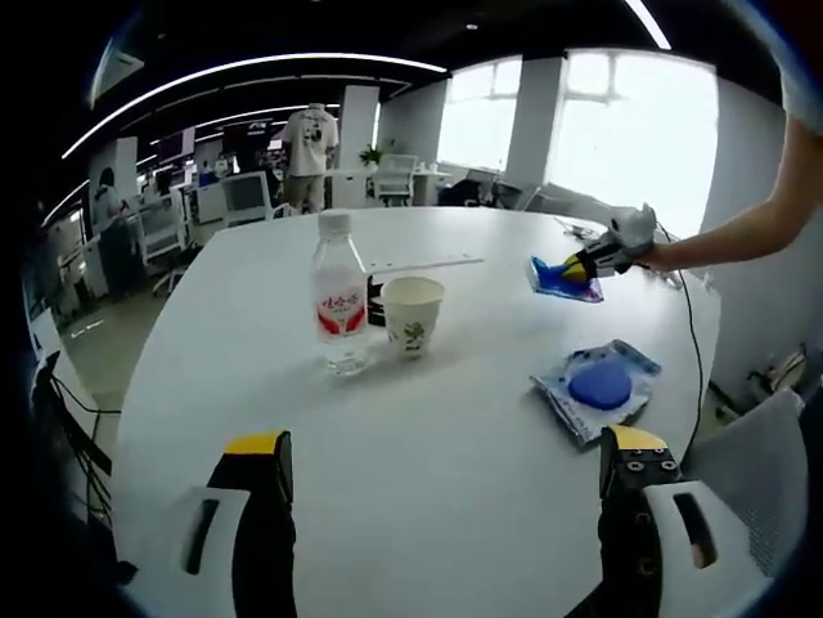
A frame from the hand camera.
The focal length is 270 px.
Q1. Which horizontal direction should the small blue packet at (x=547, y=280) be moved so that it is in the centre of the image, not off to one side?
A1. Left

Q2. I need the paper cup at the small blue packet. Do I move it left or right in the picture?
A2. Right

Q3. Check this for me: is the paper cup wider than 3 centimetres?
A3. Yes

